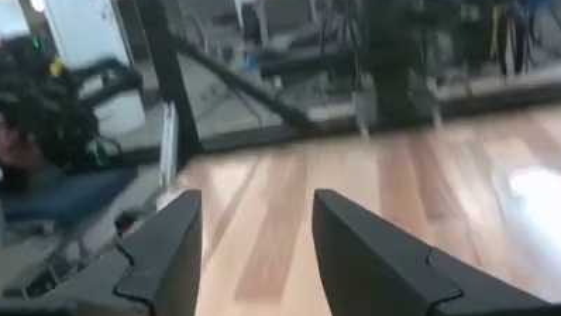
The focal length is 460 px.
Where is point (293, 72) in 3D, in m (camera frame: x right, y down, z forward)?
(0.034, -0.241, 1.300)

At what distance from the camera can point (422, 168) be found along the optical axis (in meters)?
0.60

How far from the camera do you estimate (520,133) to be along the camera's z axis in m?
0.65

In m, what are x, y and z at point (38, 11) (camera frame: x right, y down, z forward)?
(-2.321, -1.401, 4.047)

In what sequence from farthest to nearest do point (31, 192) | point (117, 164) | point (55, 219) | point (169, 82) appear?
point (31, 192)
point (55, 219)
point (117, 164)
point (169, 82)

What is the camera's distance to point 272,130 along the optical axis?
2.724 ft

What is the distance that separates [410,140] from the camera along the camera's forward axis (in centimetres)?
69.9

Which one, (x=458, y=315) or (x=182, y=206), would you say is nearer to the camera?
(x=458, y=315)

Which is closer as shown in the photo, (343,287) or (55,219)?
(343,287)

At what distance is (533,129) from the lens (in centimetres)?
64.7

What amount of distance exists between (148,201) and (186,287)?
2.029 feet

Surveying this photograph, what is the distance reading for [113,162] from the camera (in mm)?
877

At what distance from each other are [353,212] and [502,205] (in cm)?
44.4

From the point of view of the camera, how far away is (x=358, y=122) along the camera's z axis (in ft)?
2.52

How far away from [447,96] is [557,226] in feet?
1.21

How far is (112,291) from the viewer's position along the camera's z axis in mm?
59

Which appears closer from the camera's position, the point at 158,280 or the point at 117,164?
the point at 158,280

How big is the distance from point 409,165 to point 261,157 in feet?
0.80

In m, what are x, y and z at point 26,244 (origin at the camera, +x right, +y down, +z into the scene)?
(-0.977, 0.337, 1.660)

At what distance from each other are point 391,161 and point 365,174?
43 mm

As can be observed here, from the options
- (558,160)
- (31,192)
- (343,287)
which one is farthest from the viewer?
(31,192)

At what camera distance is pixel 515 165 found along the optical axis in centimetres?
56.3
